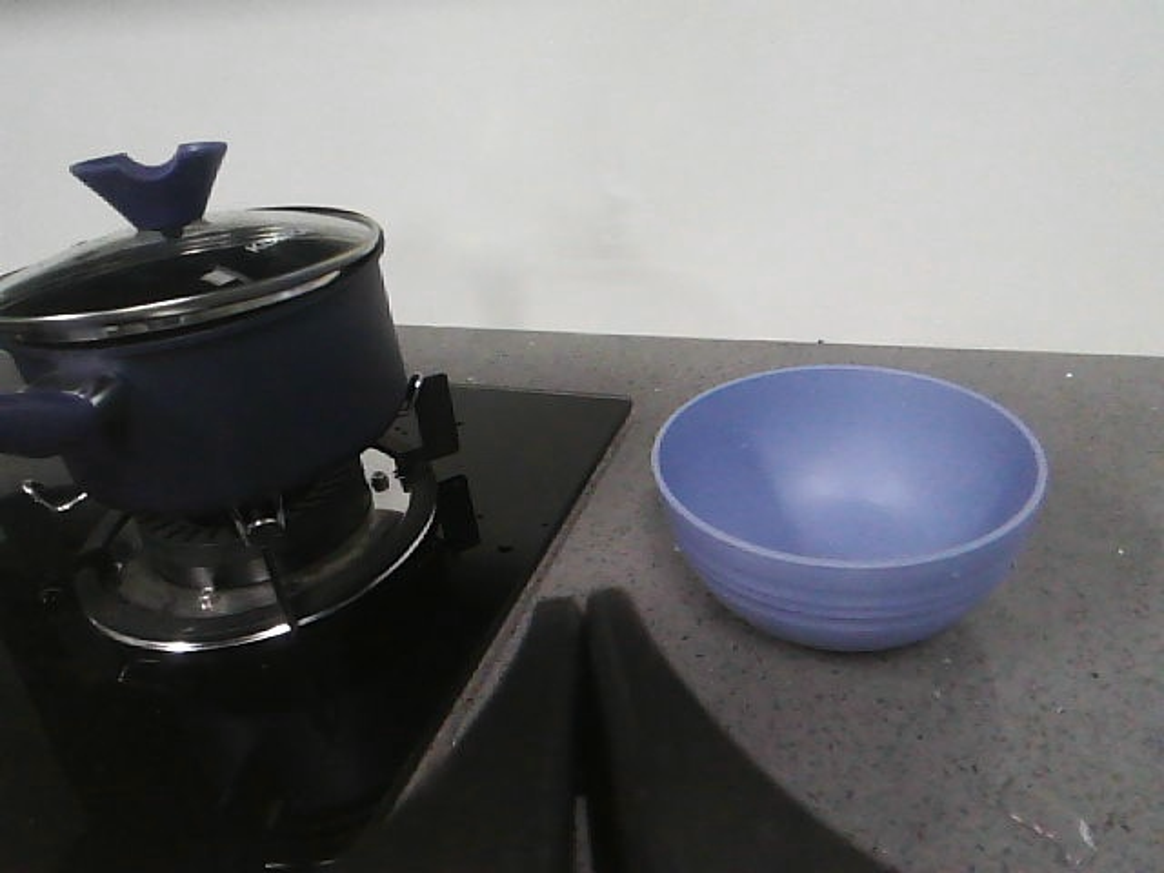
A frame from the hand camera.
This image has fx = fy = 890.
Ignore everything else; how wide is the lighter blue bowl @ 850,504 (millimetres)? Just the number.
126
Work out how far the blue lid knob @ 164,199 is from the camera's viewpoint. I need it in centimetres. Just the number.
38.5
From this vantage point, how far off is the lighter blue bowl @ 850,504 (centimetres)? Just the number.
41.6
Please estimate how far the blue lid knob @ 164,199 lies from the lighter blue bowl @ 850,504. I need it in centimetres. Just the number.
33.4
